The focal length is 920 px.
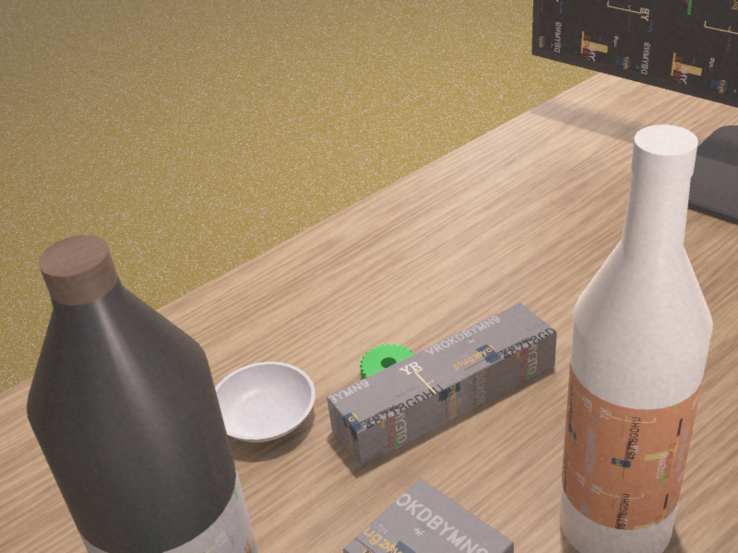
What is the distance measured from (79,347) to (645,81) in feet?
2.432

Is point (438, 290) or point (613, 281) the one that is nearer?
point (613, 281)

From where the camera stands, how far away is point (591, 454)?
555 millimetres

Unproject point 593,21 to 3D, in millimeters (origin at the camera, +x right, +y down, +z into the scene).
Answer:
(238, -270, 970)

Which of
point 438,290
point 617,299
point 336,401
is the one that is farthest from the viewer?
point 438,290

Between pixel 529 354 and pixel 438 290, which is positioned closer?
pixel 529 354

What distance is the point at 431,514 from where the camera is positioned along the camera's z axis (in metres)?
0.615

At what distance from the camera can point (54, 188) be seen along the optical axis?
2.630 m

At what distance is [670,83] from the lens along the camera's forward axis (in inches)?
37.34

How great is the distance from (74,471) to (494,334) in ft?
1.301

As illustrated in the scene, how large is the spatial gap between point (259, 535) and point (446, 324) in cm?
25.8

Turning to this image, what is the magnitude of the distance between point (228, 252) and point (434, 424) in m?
1.663

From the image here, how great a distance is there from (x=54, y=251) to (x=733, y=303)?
23.93 inches

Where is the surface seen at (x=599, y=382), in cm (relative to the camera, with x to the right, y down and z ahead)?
(13.0, 6.0, 51.8)

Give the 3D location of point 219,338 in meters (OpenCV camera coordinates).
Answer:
(-0.134, 0.056, 0.820)

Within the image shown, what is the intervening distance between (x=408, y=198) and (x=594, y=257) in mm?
212

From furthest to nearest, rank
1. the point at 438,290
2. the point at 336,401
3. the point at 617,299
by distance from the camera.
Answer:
the point at 438,290 → the point at 336,401 → the point at 617,299

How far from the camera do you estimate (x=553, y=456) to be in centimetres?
68.4

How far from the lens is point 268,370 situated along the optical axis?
761 mm

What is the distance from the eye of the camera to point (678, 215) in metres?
0.463

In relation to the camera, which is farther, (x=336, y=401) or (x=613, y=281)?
(x=336, y=401)

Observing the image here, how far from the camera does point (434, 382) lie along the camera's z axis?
0.700 metres

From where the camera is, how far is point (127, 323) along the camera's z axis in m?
0.409
